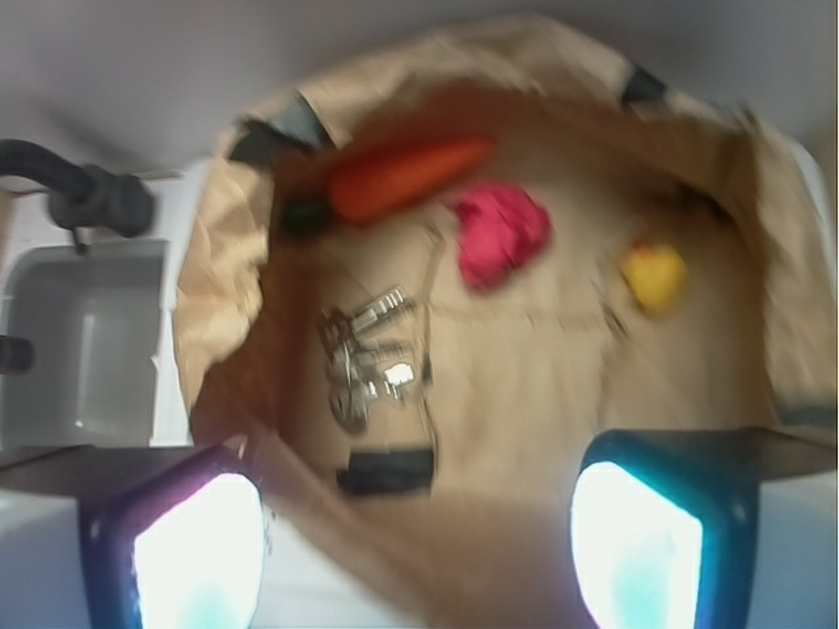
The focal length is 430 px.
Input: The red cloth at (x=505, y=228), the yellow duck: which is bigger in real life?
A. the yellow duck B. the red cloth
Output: B
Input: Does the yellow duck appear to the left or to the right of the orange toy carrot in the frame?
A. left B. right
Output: B
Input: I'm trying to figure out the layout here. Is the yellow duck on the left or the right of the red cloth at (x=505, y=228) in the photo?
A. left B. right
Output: B
